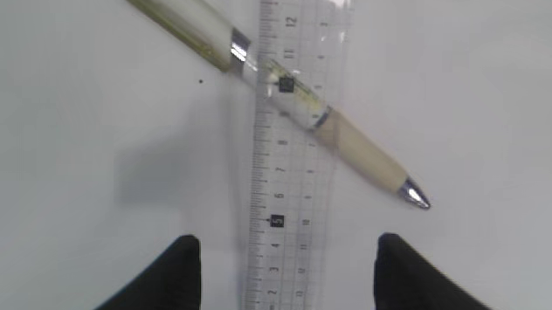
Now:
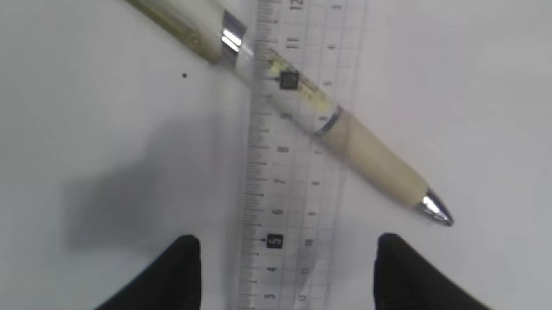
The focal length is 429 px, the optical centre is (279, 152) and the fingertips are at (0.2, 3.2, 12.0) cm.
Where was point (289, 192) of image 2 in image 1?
[289, 179]
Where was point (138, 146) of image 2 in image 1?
[165, 133]
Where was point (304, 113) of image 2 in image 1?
[299, 112]
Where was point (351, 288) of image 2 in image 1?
[344, 259]
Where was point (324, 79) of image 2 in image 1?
[315, 83]
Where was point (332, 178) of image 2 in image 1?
[324, 167]
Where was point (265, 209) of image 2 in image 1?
[268, 193]
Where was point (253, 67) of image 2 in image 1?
[257, 74]
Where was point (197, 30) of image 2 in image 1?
[211, 43]
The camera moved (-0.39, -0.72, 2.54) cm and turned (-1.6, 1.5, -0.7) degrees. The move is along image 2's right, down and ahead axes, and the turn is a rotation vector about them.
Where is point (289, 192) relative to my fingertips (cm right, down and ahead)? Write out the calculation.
In image 1: (289, 179)
Lens distortion: small
With the camera's turn undone = (289, 179) rotated by (1.6, -1.5, 0.7) degrees = (278, 167)
Parallax in y = 167 − 192 = -25 px
Pixels from centre = 167 − 152 = 15 px
Depth = (focal length × move down − pixels from centre × move ahead) / parallax = (429 × (-0.72) − 15 × 2.54) / (-25) = (-308.88 − 38.1) / (-25) = -346.98 / (-25) = 13.9 cm
Right of the camera = (x − centre x) × depth / focal length = (289 − 279) × 13.9 / 429 = 0.3 cm
Down from the camera = (y − centre y) × depth / focal length = (192 − 152) × 13.9 / 429 = 1.3 cm
Offset = (right, down, depth) − fingertips = (0.3, 1.3, 13.9) − (0.2, 3.2, 12.0) = (0.1, -1.9, 1.9) cm
Between the fingers? no
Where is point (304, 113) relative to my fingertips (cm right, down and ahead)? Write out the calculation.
In image 1: (299, 112)
Lens distortion: small
With the camera's turn undone = (299, 112) rotated by (1.6, -1.5, 0.7) degrees = (288, 100)
Parallax in x = 288 − 304 = -16 px
Pixels from centre = 288 − 279 = 9 px
Depth = (focal length × move right − pixels from centre × move ahead) / parallax = (429 × (-0.39) − 9 × 2.54) / (-16) = (-167.31 − 22.86) / (-16) = -190.17 / (-16) = 11.9 cm
Right of the camera = (x − centre x) × depth / focal length = (304 − 279) × 11.9 / 429 = 0.7 cm
Down from the camera = (y − centre y) × depth / focal length = (113 − 152) × 11.9 / 429 = -1.1 cm
Offset = (right, down, depth) − fingertips = (0.7, -1.1, 11.9) − (0.2, 3.2, 12.0) = (0.5, -4.3, -0.1) cm
Between the fingers? no
